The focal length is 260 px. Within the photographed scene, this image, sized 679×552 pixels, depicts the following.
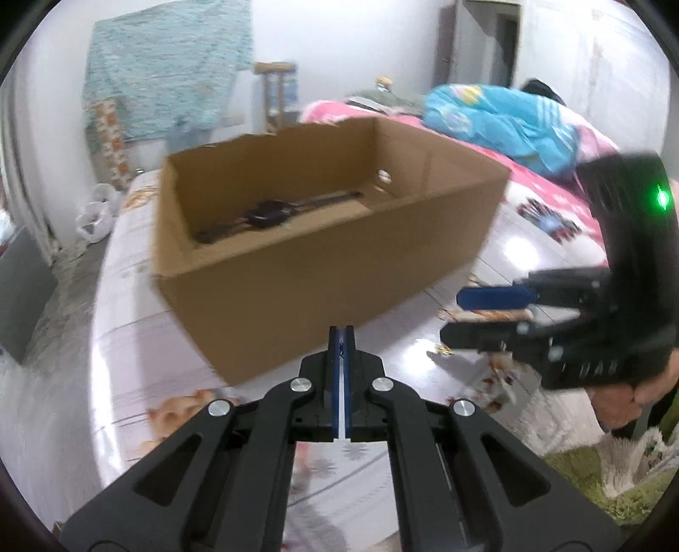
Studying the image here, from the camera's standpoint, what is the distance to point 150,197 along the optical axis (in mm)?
386

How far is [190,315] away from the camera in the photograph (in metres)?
0.11

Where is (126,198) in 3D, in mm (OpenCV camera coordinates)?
(-463, -154, 400)

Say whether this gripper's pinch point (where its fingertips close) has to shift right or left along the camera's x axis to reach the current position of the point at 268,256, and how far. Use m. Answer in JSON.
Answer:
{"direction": "left", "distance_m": 0.032}

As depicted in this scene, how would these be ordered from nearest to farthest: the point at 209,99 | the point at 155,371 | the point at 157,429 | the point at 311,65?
the point at 157,429 < the point at 155,371 < the point at 209,99 < the point at 311,65

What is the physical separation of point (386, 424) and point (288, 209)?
11.29 inches

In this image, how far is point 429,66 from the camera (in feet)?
6.78

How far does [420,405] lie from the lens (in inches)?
2.62

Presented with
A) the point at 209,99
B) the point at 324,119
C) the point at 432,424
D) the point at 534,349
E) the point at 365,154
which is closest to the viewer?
the point at 432,424

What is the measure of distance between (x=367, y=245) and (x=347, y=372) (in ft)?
0.25

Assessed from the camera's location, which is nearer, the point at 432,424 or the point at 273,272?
the point at 432,424

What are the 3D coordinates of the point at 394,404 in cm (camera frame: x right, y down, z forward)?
(1.5, 3.9, 6.8)

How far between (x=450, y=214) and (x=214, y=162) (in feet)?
0.82

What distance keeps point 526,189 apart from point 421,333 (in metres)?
0.39

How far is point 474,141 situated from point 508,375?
675mm

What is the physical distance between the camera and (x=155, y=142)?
4.618 ft

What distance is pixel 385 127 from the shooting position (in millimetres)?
328

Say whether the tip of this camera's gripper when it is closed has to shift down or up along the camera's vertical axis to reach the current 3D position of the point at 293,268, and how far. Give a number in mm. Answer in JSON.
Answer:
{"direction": "up", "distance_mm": 35}

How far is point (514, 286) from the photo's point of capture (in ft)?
0.52

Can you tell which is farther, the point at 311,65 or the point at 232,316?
the point at 311,65

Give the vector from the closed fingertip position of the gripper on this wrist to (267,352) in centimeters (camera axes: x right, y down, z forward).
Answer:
(-4.8, 1.9, 2.8)

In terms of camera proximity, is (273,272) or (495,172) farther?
(495,172)

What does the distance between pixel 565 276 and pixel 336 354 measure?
18.5cm

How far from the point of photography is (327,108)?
2.535ft

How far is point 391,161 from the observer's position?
1.152 ft

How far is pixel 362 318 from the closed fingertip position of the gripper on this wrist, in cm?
7.6

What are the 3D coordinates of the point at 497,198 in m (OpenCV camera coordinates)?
(0.153, -0.070, 0.217)
